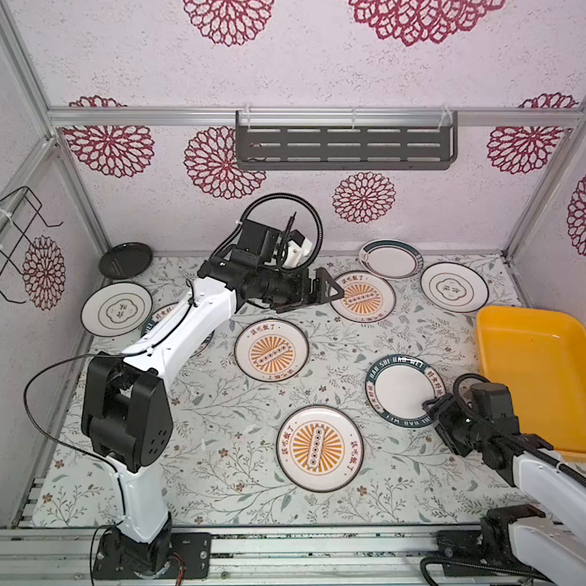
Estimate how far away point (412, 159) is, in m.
0.972
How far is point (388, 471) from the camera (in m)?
0.855
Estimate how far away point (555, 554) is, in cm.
55.8
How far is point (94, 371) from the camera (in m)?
0.492
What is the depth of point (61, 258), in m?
1.052
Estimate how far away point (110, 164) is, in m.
1.063
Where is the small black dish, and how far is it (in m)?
(127, 260), 1.216 m
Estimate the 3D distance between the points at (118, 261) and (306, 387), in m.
0.714
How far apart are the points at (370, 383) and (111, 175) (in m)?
0.823
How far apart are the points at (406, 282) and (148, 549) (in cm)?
87.0
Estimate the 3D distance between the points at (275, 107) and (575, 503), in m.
0.882
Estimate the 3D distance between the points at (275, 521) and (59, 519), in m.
0.404
